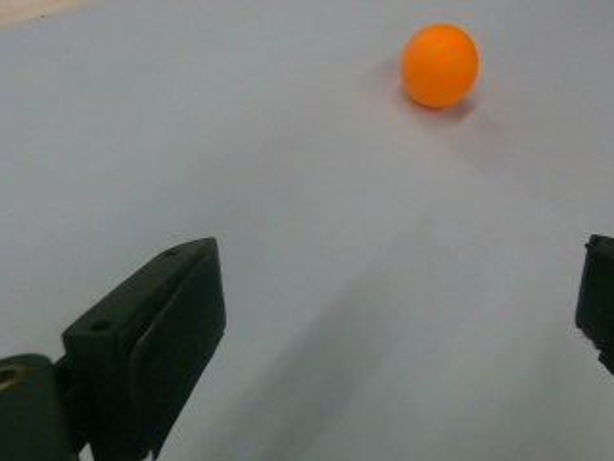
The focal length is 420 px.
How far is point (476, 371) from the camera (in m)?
0.149
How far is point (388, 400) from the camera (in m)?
0.141
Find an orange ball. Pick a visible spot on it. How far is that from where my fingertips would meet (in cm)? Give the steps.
Where the fingertips would meet: pixel (394, 258), depth: about 11.4 cm
Orange ball: pixel (438, 56), depth: about 19.8 cm
Ahead = object depth - fingertip depth = 19.8 - 11.4 = 8.4 cm
Right of the fingertips: about 2.8 cm
Down from the fingertips: about -9.1 cm
Straight-line distance = sqrt(ahead^2 + right^2 + down^2) = sqrt(8.4^2 + 2.8^2 + (-9.1)^2) = 12.7 cm
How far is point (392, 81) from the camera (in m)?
0.234
